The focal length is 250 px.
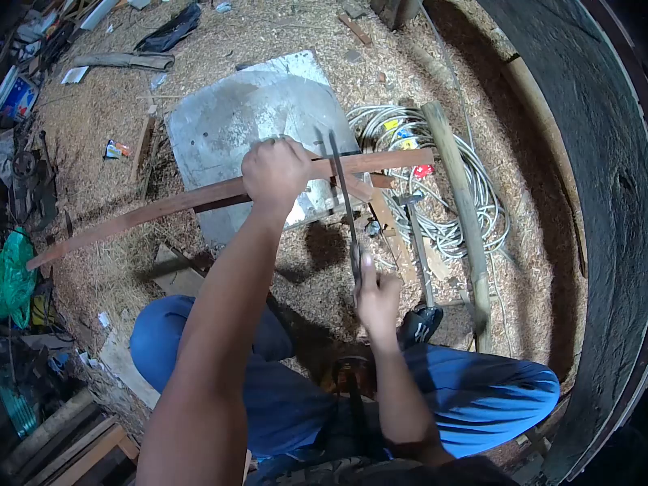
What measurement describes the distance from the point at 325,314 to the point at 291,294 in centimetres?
10.6

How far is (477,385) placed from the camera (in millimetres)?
347

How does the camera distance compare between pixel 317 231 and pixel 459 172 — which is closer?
pixel 459 172

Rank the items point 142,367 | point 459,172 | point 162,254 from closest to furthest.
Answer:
point 142,367 → point 459,172 → point 162,254

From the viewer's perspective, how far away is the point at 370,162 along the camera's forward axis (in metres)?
0.396

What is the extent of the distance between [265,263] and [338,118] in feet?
0.944

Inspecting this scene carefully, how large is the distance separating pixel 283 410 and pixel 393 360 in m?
0.192

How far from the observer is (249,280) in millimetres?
240

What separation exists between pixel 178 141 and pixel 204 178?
9.4cm

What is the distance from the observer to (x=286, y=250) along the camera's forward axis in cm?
62.1

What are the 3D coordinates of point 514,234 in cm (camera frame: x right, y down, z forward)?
(54.5, -2.9, 55.9)

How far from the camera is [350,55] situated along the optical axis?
21.61 inches

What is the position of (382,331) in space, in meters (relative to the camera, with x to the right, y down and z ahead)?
(0.086, 0.129, 0.342)

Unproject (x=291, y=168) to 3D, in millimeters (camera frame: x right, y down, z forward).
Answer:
(-46, -107, 344)

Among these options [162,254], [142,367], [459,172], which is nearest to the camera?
[142,367]

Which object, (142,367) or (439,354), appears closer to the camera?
(142,367)

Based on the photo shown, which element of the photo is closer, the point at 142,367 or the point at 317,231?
the point at 142,367

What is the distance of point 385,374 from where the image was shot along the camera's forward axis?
33.3 cm

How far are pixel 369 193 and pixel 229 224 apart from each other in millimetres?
245

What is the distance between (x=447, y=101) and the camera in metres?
0.542

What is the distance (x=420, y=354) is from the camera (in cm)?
53.8

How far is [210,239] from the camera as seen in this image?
1.336 ft

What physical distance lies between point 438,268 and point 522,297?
345mm
